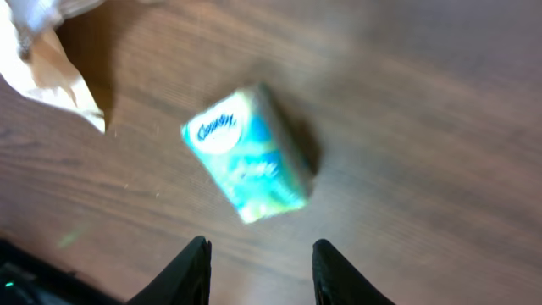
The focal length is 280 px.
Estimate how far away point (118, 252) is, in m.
0.30
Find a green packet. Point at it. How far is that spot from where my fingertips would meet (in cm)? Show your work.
Where the fingertips would meet: pixel (268, 252), depth: about 9.5 cm
Green packet: pixel (238, 139), depth: about 14.5 cm
Forward = object depth - fingertip depth = 14.5 - 9.5 = 5.0 cm
Right of the fingertips: about -1.6 cm
Down from the fingertips: about -4.1 cm
Straight-line distance = sqrt(forward^2 + right^2 + down^2) = sqrt(5.0^2 + (-1.6)^2 + (-4.1)^2) = 6.7 cm
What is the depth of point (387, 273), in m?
0.19
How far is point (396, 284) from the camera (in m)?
0.20
